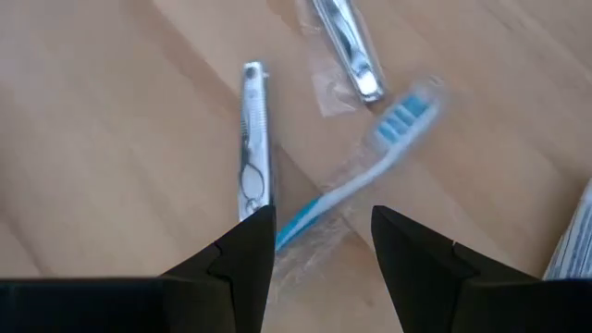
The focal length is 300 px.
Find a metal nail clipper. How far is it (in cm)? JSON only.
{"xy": [255, 186], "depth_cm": 14.2}
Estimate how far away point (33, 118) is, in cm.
16.4
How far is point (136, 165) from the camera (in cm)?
15.7
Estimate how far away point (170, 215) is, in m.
0.153
